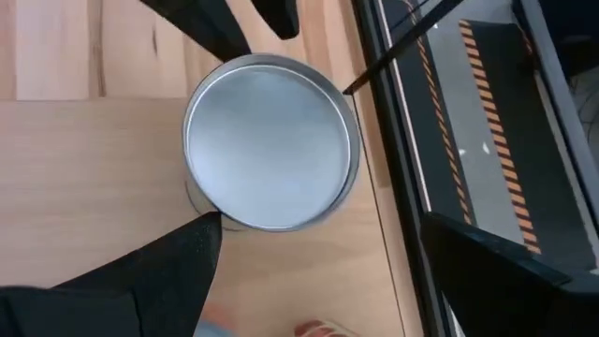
Straight-line range from the fingertips to the can: four centimetres.
